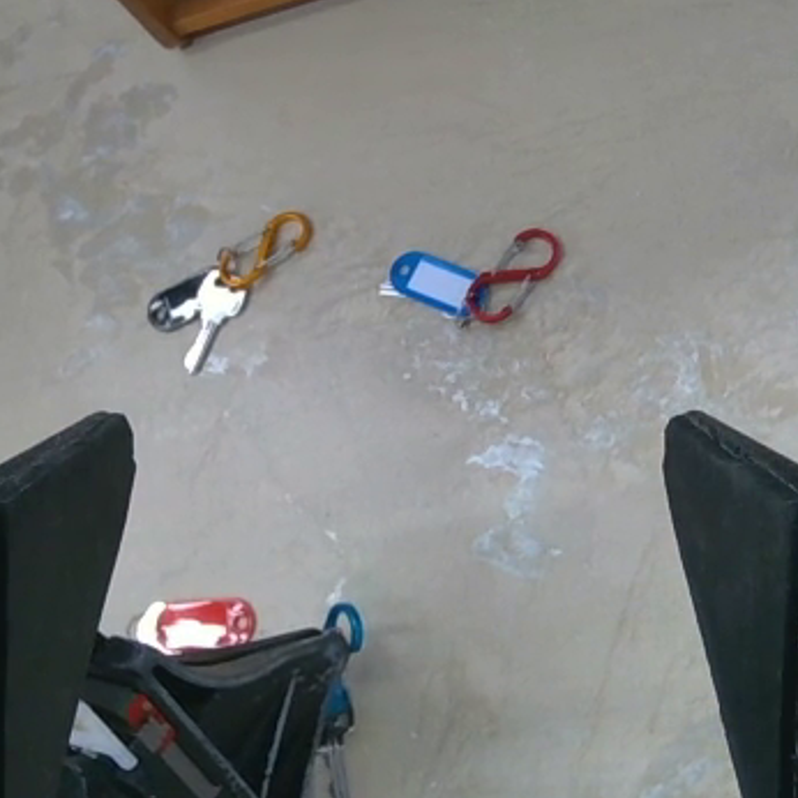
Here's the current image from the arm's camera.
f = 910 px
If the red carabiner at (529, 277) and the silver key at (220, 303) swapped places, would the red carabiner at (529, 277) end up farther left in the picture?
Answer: yes
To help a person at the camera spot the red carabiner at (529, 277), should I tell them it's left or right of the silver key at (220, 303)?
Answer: right
